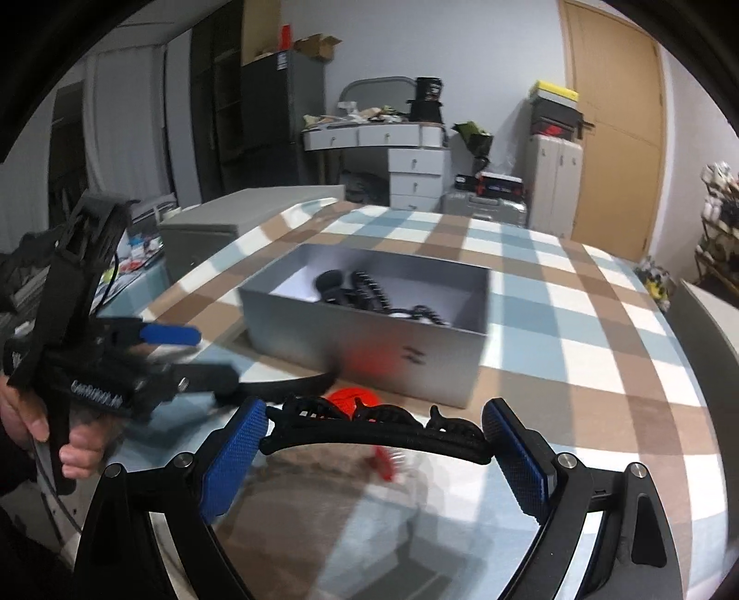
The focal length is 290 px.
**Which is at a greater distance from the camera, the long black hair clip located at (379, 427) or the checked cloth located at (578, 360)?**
The checked cloth, by depth.

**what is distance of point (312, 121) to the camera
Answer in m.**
Point (312, 121) sits about 1.67 m away.

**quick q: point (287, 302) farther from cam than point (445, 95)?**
No

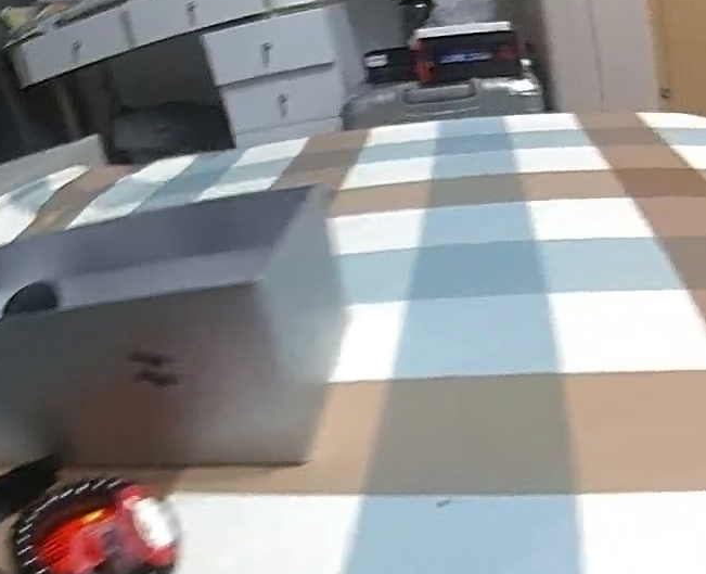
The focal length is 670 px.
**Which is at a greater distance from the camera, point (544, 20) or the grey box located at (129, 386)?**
Point (544, 20), by depth.

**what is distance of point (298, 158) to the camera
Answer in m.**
Point (298, 158) sits about 0.60 m away.

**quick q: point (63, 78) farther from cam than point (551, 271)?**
Yes

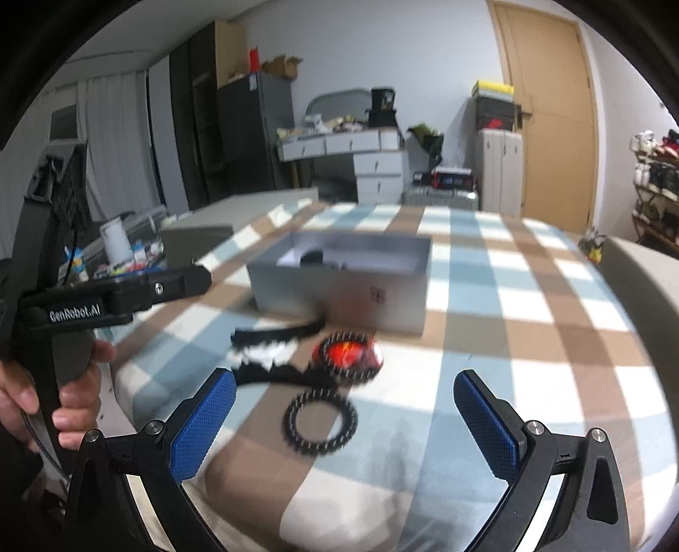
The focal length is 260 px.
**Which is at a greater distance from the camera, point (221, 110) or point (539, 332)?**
Point (221, 110), by depth.

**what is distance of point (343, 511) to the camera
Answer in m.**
Point (343, 511) sits about 0.11 m away.

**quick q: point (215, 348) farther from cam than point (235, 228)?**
No

